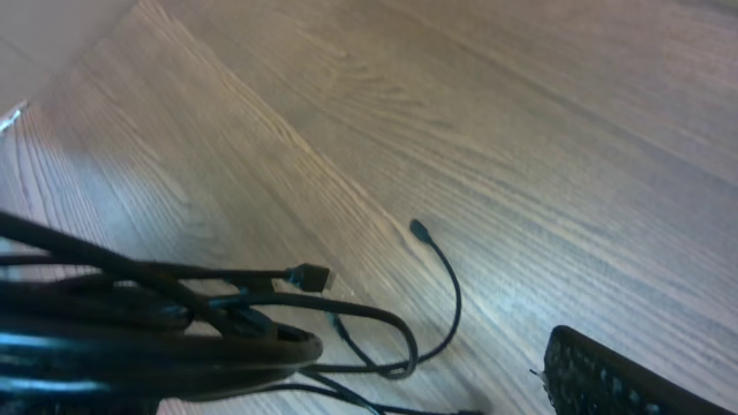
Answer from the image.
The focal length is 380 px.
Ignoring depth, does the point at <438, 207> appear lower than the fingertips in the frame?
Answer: no
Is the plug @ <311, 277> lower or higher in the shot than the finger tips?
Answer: higher
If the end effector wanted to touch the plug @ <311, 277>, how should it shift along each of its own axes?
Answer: left: 5.9 cm, down: 16.3 cm and forward: 25.8 cm
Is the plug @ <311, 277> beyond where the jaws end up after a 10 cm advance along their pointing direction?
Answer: yes
